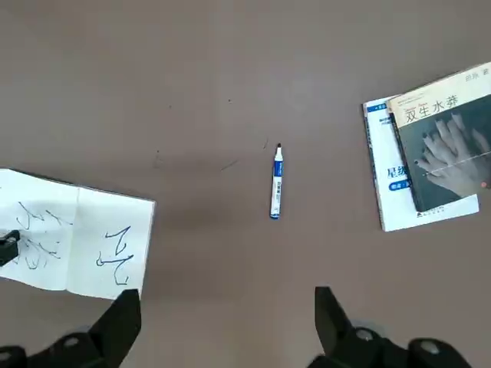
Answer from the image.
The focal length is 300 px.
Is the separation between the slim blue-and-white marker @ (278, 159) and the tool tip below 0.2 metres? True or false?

false

